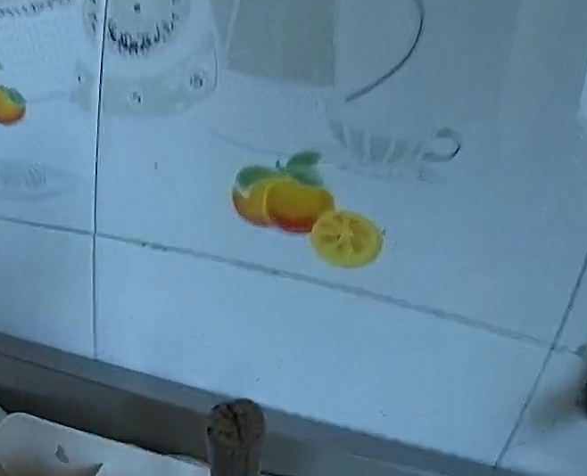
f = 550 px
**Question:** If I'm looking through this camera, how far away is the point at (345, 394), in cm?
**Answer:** 38.4

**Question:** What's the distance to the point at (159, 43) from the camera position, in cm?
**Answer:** 33.0

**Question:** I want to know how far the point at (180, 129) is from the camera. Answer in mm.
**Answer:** 346

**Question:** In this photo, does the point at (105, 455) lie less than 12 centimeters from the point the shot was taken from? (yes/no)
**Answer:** No

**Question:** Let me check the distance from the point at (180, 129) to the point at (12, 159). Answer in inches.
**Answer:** 5.4

